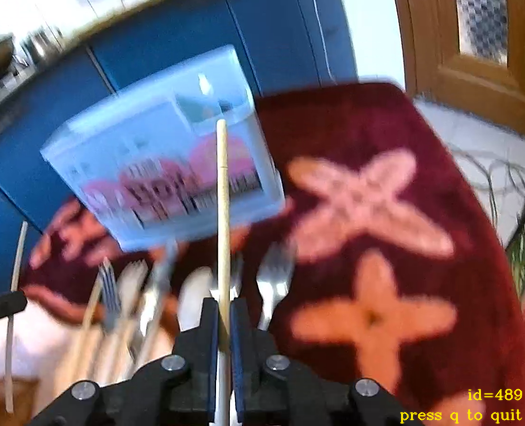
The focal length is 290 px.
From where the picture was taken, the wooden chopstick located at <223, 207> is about 136 millimeters away.
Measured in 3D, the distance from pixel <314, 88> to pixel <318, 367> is 404 millimeters.
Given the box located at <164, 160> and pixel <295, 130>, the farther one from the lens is pixel <295, 130>.
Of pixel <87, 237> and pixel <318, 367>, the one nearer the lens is pixel <318, 367>.
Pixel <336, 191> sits 266 millimeters from the camera.
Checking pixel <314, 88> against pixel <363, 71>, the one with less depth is pixel <314, 88>.
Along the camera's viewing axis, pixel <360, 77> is 1471 millimeters out.
